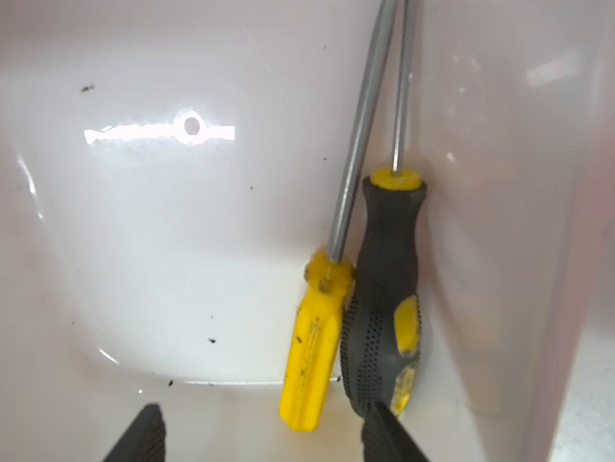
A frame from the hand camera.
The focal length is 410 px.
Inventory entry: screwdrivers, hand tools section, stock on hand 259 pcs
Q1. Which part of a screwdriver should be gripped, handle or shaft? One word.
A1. Handle

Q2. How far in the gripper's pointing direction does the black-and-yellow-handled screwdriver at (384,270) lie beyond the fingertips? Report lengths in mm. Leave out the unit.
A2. 40

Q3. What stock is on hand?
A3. 259 pcs

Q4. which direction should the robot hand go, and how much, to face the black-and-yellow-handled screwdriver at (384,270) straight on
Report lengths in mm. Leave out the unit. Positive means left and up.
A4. [-33, 12]

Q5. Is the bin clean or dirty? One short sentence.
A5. The bin has a few dark specks of dirt in it.

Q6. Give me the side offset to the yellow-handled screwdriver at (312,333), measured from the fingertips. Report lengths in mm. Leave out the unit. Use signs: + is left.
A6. -12

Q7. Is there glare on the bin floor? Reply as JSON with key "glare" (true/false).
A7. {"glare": true}

